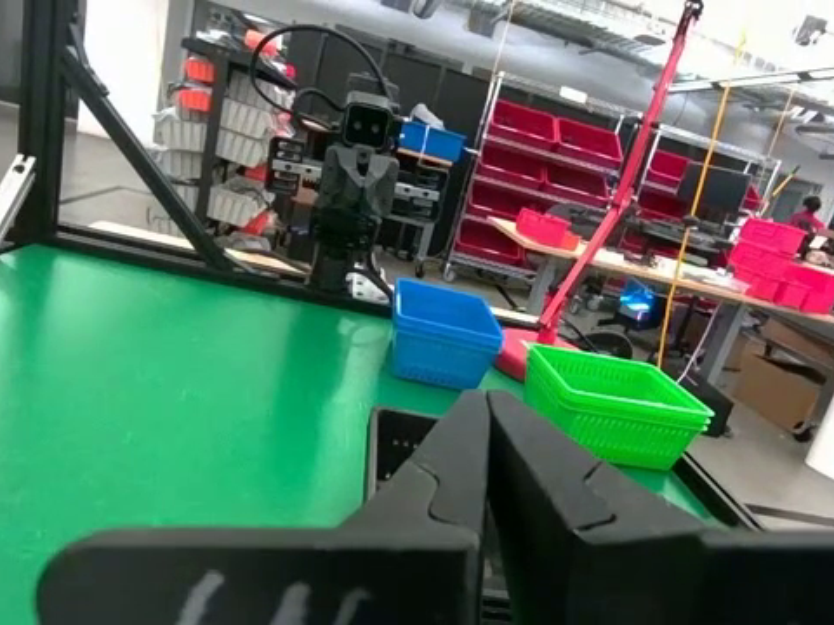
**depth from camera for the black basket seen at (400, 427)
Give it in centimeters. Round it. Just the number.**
38

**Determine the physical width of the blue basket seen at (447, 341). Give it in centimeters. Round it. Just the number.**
11

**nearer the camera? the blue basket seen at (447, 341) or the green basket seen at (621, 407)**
green basket

